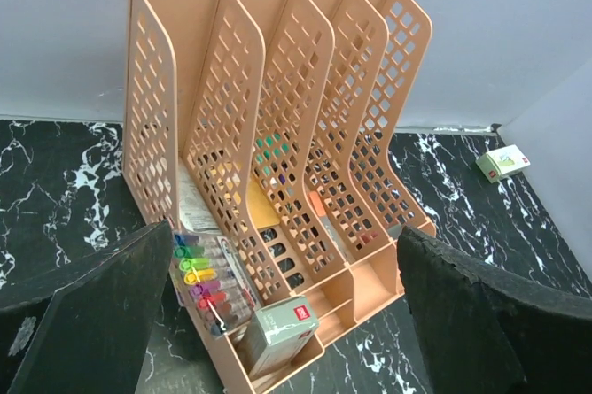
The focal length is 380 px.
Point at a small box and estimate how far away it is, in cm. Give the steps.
Location: (504, 161)
Edges: (497, 148), (508, 176)
Apparent size = √((508 − 497)² + (176 − 148)²) = 30 px
Physical size ≈ 6.4 cm
Depth = focal length × physical size / apparent size = 380 × 6.4 / 30 = 81.1 cm
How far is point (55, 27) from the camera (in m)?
0.429
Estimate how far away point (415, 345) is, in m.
0.522
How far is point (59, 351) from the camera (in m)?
0.078
